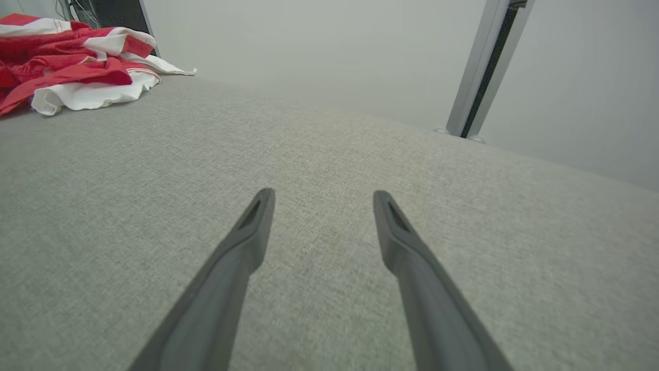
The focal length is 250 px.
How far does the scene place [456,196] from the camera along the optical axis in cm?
17.0

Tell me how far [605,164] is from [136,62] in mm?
811

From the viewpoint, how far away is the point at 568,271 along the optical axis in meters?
0.126

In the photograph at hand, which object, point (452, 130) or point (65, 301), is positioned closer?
point (65, 301)

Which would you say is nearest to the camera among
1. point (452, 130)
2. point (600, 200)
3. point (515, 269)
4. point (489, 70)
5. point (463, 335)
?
point (463, 335)

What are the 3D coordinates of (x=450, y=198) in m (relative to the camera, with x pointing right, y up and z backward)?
(0.082, -0.011, -0.169)

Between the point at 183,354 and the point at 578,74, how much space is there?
1.907 feet

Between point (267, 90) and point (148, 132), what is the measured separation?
537 millimetres

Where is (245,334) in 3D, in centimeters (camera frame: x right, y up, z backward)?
(-3.3, -6.0, -9.8)

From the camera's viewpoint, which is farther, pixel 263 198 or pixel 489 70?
pixel 489 70

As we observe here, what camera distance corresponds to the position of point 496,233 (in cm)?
14.5

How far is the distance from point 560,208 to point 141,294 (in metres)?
0.252

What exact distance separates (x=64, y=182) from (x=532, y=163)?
383 millimetres

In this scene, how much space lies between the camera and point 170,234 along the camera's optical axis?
13.5 centimetres

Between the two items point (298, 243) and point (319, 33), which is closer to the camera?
point (298, 243)

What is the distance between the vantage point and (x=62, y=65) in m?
0.295

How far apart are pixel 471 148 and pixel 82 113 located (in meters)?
0.415

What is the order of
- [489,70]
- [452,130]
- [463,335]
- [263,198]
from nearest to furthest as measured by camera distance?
[463,335], [263,198], [489,70], [452,130]

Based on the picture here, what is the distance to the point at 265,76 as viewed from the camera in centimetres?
69.8

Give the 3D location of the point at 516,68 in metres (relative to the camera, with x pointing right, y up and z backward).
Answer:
(0.323, 0.195, -0.423)

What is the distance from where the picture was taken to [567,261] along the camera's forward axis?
0.430 ft

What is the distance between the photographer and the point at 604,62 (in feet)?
1.176

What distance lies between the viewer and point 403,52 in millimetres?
491
